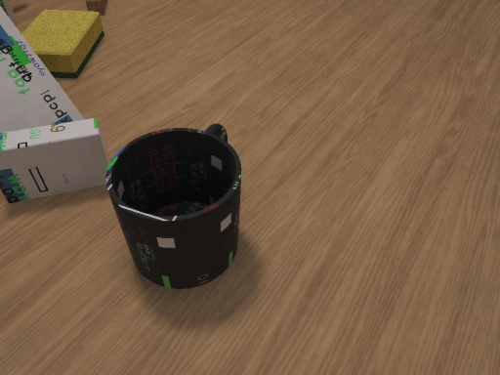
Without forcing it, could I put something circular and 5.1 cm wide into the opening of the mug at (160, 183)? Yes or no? Yes.
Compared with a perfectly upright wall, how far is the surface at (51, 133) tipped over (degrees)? 90 degrees.
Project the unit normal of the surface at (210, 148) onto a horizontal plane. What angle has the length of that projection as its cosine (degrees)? 1 degree.
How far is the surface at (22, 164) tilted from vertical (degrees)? 0 degrees.
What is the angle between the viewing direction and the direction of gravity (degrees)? 44 degrees.
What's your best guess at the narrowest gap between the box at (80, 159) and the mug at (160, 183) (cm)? 4.7 cm.
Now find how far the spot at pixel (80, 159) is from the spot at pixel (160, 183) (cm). 6.6 cm.
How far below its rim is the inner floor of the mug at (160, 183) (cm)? 6.7 cm.
